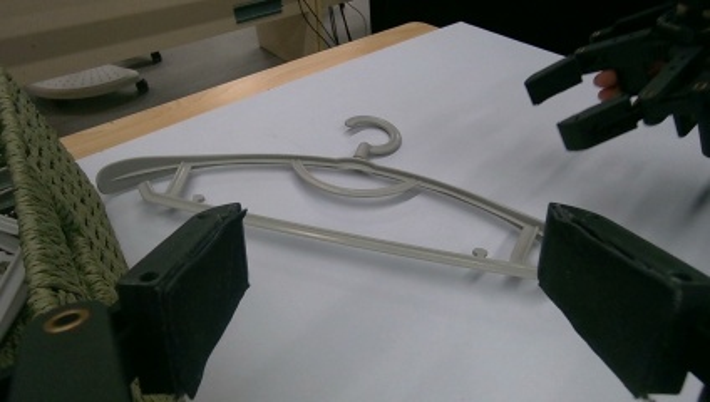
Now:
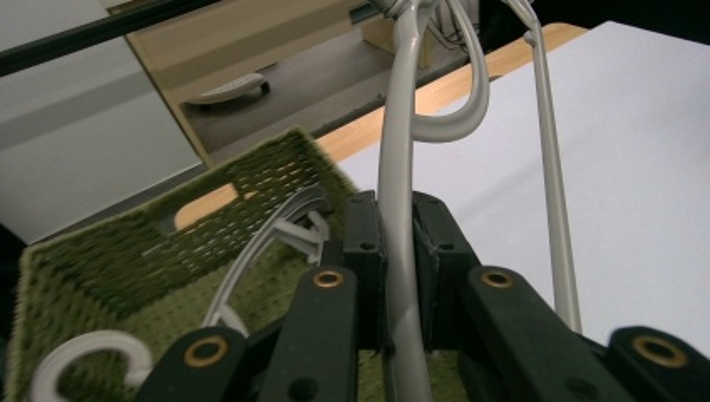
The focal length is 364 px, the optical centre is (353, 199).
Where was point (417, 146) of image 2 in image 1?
[234, 126]
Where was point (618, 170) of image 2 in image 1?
[444, 153]
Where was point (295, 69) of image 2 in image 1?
[181, 70]
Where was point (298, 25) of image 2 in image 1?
[172, 16]
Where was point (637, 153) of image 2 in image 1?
[465, 138]
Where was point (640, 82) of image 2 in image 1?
[478, 75]
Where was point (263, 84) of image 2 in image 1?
[139, 82]
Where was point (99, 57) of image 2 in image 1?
out of view
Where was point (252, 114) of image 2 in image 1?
[121, 114]
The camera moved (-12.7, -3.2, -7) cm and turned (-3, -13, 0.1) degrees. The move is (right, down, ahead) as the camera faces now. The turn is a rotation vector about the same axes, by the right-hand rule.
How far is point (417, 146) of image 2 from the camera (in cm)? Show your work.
Same point in image 1: (234, 126)
Lens distortion: small
With the camera's turn undone = (234, 126) rotated by (3, 13, -0.1) degrees = (320, 110)
Disparity in x = 320 - 417 = -97 px
Pixels from centre = 320 - 353 = -33 px
Depth = (focal length · move right - pixels from centre · move ahead) / disparity = (364 · (-12.7) - (-33) · (-7)) / (-97) = (-4622.8 - 231) / (-97) = -4853.8 / (-97) = 50.0 cm
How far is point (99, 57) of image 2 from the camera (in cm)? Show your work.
Same point in image 1: out of view, so can't triangulate
Depth by eye ≈ 110.0 cm
